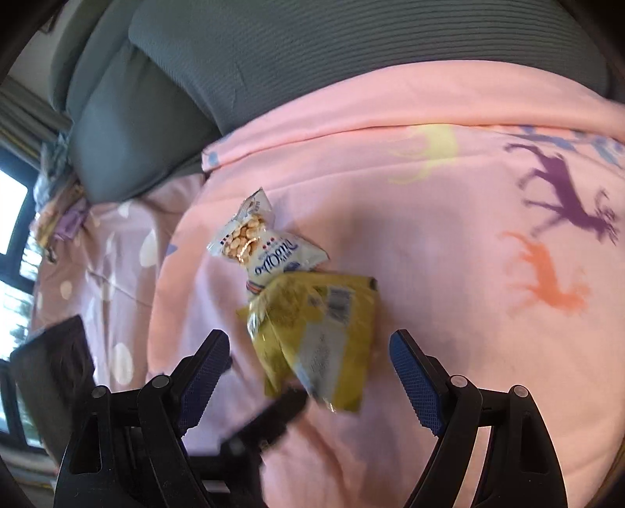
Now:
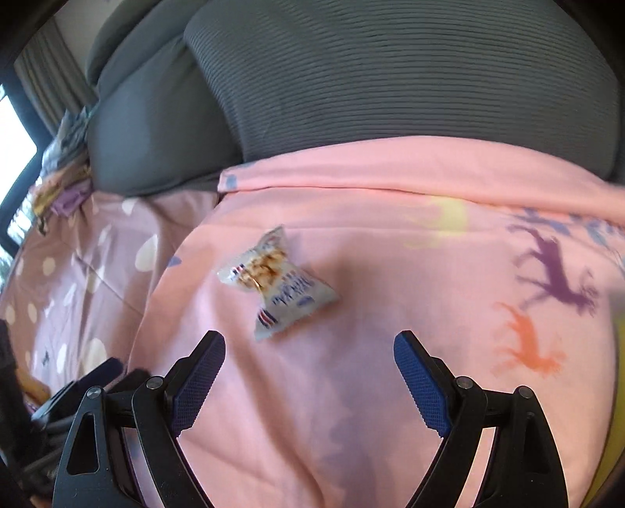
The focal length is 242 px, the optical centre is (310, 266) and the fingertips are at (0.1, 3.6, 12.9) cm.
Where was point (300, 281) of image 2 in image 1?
[281, 247]
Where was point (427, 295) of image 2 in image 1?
[424, 232]
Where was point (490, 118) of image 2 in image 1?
[460, 37]
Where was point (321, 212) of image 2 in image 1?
[303, 166]
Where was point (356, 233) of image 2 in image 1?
[343, 178]
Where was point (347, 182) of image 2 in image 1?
[323, 130]
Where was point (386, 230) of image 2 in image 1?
[373, 169]
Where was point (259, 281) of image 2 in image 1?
[239, 254]
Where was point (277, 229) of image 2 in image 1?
[256, 193]
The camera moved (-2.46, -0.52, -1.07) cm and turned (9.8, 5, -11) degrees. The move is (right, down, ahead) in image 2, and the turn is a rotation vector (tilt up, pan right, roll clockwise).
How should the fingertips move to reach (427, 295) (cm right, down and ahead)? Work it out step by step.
Same point in image 1: (424, 232)
Lens distortion: too large to triangulate
Estimated depth ≈ 16.5 cm
Right of the camera ≈ 8.8 cm
Down from the camera ≈ 2.1 cm
Offset = (right, down, depth) - fingertips = (8.8, 2.1, 16.5) - (0.1, 3.6, 12.9) = (8.7, -1.5, 3.6) cm
Would closing now pinch that exact spot? no
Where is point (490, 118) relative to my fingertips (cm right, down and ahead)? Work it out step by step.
Same point in image 1: (460, 37)
Lens distortion: too large to triangulate
Estimated depth ≈ 16.1 cm
Right of the camera ≈ 18.7 cm
Down from the camera ≈ -15.3 cm
Offset = (right, down, depth) - fingertips = (18.7, -15.3, 16.1) - (0.1, 3.6, 12.9) = (18.6, -18.9, 3.2) cm
Would closing now pinch that exact spot? no
